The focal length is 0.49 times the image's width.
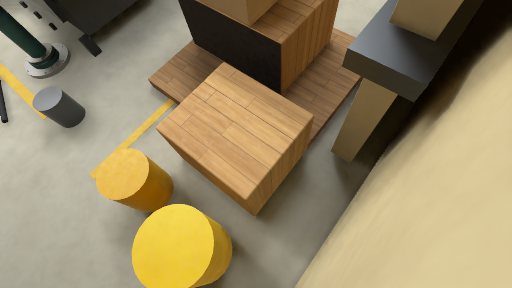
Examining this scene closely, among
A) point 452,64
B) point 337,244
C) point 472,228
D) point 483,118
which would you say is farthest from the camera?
point 452,64

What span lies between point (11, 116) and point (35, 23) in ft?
4.48

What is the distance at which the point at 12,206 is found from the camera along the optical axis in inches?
84.32

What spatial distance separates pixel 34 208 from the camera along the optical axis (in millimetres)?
2118

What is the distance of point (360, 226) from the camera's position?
3.211 ft

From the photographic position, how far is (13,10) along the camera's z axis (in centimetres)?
329.0

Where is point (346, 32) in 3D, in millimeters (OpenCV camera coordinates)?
(937, -1155, 2656)

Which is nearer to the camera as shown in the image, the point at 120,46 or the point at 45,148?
the point at 45,148

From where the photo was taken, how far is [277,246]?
184.0 centimetres

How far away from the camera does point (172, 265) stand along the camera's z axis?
1.31 meters

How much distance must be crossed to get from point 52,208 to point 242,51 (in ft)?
6.65

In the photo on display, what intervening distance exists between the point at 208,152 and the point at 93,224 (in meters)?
1.22

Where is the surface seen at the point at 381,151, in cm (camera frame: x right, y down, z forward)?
(101.7, 6.1, 207.8)

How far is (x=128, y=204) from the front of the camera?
1.76 metres

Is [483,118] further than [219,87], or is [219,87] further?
[219,87]

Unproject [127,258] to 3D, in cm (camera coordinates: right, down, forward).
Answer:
(-94.7, 84.4, 189.1)

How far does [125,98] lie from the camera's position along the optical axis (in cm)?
252.9

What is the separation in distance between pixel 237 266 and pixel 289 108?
1.16 metres

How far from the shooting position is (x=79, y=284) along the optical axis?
184.3 centimetres

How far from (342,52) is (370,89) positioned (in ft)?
4.09

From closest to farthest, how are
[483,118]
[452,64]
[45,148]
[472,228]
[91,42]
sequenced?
[472,228], [483,118], [452,64], [45,148], [91,42]

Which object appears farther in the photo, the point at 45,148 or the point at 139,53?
the point at 139,53

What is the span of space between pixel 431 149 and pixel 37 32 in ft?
13.51
